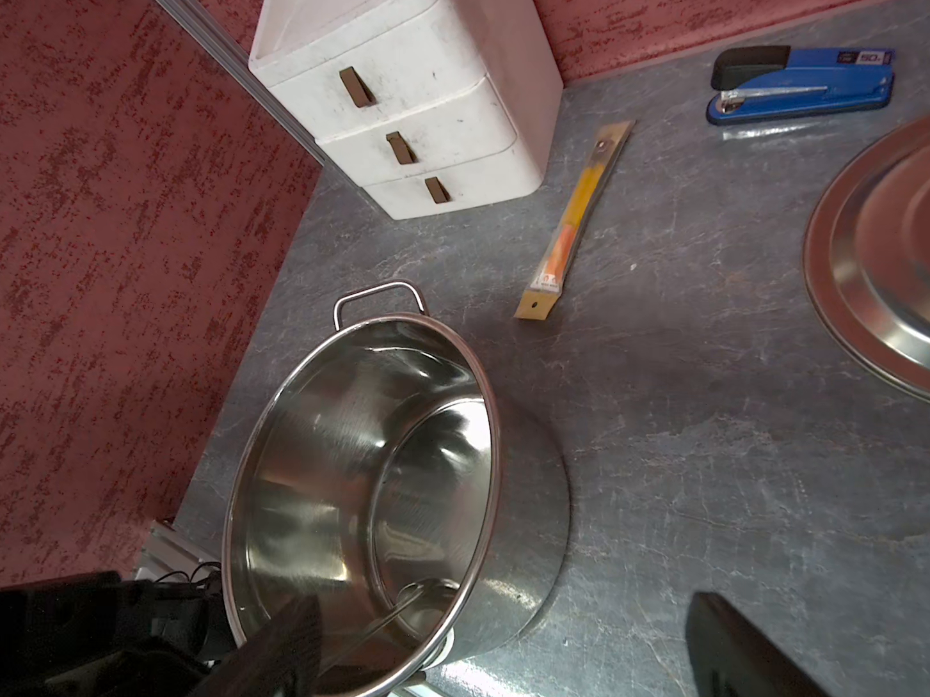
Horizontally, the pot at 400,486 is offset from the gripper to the left.
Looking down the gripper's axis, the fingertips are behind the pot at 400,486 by 32 centimeters.
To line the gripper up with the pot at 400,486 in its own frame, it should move 11 centimeters to the left and 23 centimeters down.
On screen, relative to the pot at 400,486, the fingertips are lower.
